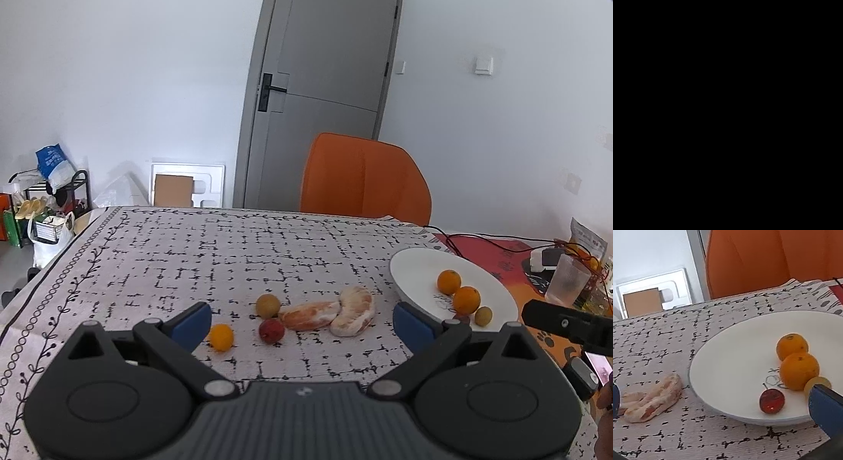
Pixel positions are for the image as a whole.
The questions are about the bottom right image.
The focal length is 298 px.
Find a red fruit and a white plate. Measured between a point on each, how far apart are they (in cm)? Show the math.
Red fruit: pixel (772, 401), depth ~ 26.8 cm
White plate: pixel (732, 354), depth ~ 37.0 cm
Gap in the image plane ~ 4.5 cm
Depth gap = 37.0 - 26.8 = 10.2 cm
Total distance = sqrt(gap in the image plane**2 + depth gap**2) = sqrt(4.5**2 + 10.2**2) = 11.1 cm
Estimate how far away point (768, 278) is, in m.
0.825
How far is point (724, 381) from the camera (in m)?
0.332
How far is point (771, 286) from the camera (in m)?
0.827
